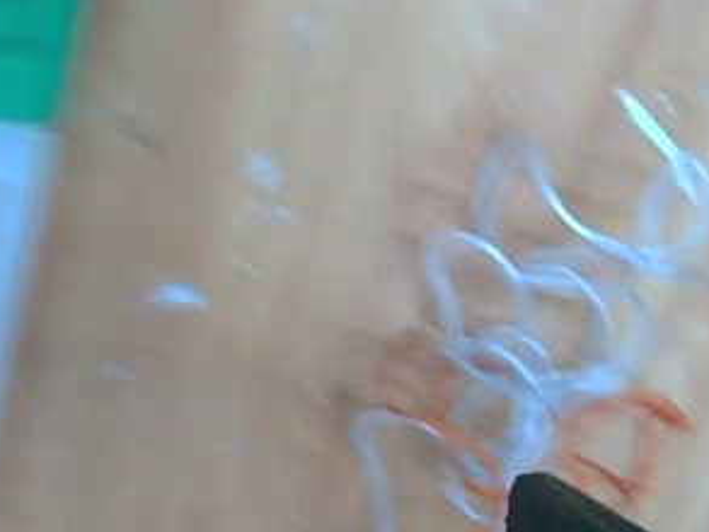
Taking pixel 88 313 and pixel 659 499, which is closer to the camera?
pixel 88 313

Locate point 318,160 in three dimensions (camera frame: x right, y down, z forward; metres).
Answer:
(-0.011, -0.028, 0.287)

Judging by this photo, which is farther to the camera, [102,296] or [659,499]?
[659,499]

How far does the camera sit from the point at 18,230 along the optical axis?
0.249m

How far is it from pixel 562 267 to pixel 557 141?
0.035 meters

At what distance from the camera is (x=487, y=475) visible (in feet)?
1.027

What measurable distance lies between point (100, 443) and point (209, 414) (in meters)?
0.033

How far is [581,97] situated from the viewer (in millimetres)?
292

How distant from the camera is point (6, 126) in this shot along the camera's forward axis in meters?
0.235

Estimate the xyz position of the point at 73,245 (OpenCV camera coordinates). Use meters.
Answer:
(-0.078, -0.006, 0.284)

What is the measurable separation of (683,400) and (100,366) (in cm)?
16.9

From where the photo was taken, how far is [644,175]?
0.299 m

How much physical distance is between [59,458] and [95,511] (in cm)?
2.0

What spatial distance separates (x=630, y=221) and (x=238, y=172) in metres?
0.109

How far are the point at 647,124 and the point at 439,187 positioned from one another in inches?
2.28

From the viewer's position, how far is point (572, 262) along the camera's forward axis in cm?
30.2

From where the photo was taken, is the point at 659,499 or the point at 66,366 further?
the point at 659,499

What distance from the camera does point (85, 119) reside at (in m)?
0.277

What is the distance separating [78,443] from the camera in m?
0.296

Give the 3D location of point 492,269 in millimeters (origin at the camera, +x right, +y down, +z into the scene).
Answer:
(37, 2, 299)

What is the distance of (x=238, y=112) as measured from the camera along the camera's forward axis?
282 millimetres
